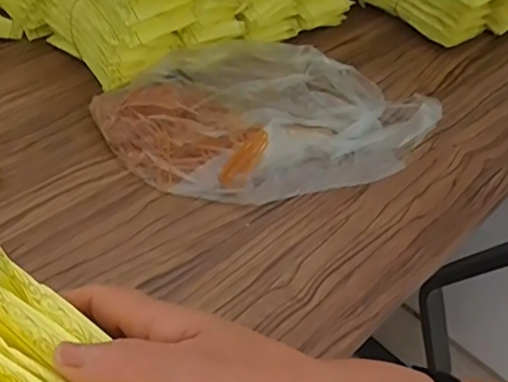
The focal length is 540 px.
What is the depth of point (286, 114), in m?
0.524
